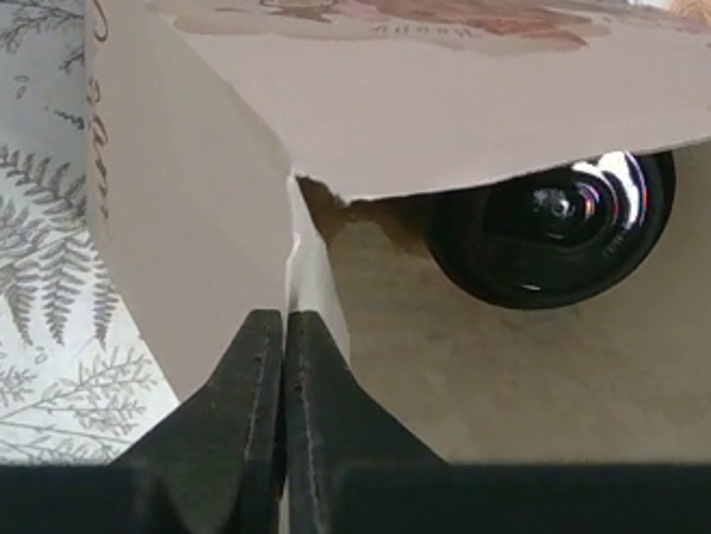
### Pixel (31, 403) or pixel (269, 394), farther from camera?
Pixel (31, 403)

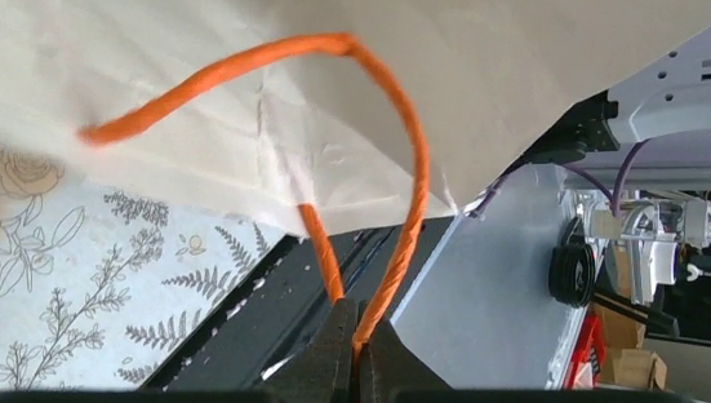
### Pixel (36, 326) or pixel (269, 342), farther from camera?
Pixel (269, 342)

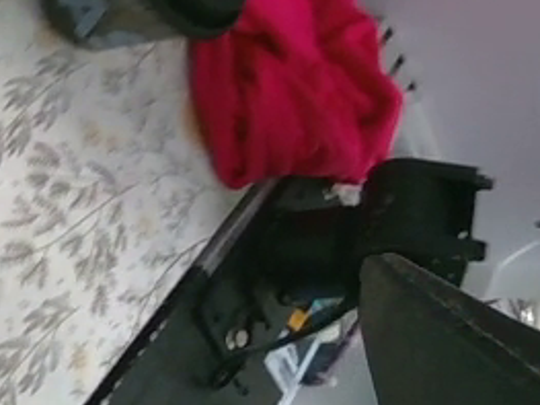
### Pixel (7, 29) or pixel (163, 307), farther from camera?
Pixel (163, 307)

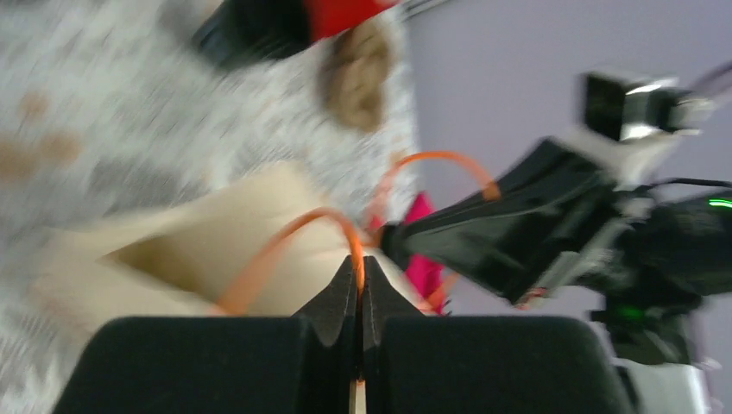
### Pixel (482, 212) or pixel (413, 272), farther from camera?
Pixel (413, 272)

